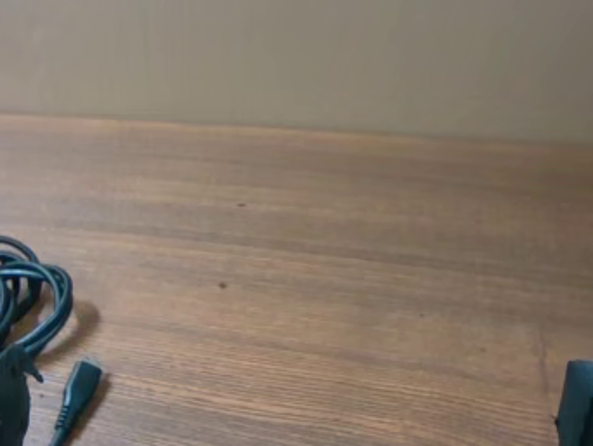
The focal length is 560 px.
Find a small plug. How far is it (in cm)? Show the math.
Position in the image: (84, 382)
Endpoints: (64, 429), (91, 361)
Span in the image = sqrt((91 - 64)^2 + (429 - 361)^2) = 73 px
Real span: about 3.8 cm
Distance from the camera = focal length * real span / span in the image = 560 * 3.8 / 73 = 29.2 cm
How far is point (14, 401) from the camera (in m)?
0.090
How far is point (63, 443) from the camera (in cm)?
28.6
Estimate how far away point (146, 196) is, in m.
0.511
